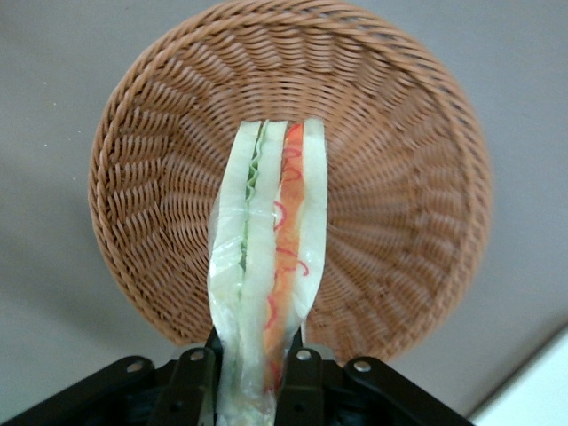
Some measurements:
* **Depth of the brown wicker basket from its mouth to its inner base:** 0.045 metres
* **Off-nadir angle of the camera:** 18°
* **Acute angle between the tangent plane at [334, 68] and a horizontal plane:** 63°
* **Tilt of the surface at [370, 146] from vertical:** 84°
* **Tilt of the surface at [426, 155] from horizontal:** 62°
